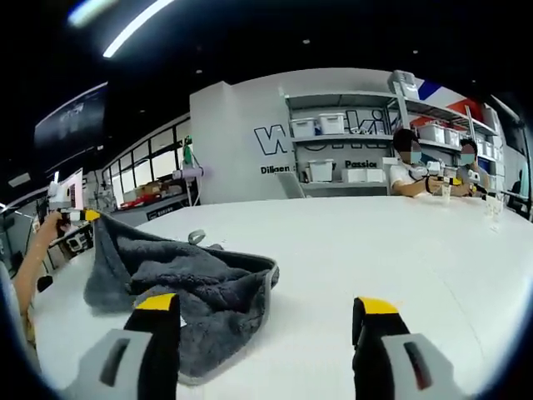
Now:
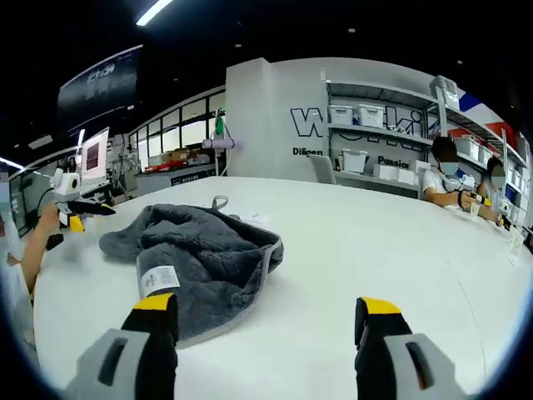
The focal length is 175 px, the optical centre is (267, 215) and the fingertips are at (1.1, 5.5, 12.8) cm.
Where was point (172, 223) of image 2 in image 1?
[159, 263]
